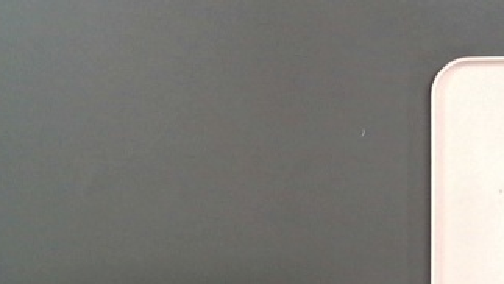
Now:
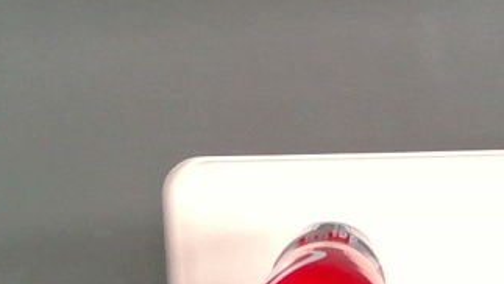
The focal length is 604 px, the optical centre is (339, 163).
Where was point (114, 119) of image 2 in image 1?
[369, 17]
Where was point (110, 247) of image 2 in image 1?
[357, 141]
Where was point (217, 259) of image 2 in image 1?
[457, 156]
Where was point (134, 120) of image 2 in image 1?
[388, 19]
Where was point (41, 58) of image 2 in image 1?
out of view
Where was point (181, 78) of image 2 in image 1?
out of view
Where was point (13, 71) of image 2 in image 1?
out of view
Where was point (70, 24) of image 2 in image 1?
out of view
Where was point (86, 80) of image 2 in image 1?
out of view
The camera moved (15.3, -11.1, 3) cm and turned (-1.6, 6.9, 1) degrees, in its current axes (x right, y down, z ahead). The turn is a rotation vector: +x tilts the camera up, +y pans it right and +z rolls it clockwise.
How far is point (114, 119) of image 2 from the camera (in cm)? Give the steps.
Same point in image 1: (369, 17)
Lens distortion: small
Without the rotation = (369, 17) rotated by (1.6, -6.9, -1) degrees = (293, -1)
Parallax in x = 293 - 114 = 179 px
Pixels from centre = 293 - 339 = -46 px
Depth = (focal length × move right - pixels from centre × move ahead) / parallax = (604 × 15.3 - (-46) × 3) / 179 = (9241.2 - (-138)) / 179 = 9379.2 / 179 = 52.4 cm
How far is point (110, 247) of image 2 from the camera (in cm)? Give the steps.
Same point in image 1: (357, 141)
Lens distortion: small
Without the rotation = (357, 141) rotated by (1.6, -6.9, -1) degrees = (284, 124)
Parallax in x = 284 - 110 = 174 px
Pixels from centre = 284 - 339 = -55 px
Depth = (focal length × move right - pixels from centre × move ahead) / parallax = (604 × 15.3 - (-55) × 3) / 174 = (9241.2 - (-165)) / 174 = 9406.2 / 174 = 54.1 cm
